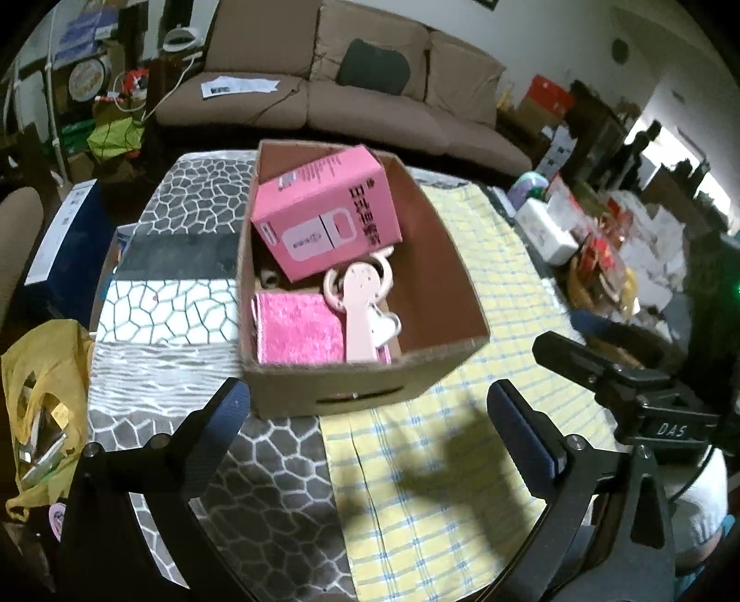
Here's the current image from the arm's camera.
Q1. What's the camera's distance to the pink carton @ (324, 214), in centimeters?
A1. The depth is 28.8cm.

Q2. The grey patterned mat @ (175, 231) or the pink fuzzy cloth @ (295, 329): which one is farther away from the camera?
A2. The grey patterned mat is more distant.

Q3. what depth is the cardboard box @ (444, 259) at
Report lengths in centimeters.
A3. I'd estimate 28.3cm.

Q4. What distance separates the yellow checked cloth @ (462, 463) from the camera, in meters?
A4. The yellow checked cloth @ (462, 463) sits about 0.287m away.

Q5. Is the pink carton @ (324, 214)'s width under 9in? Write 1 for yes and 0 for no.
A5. 1

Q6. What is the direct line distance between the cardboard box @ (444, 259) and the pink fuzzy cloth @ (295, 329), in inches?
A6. About 6.5in apart.

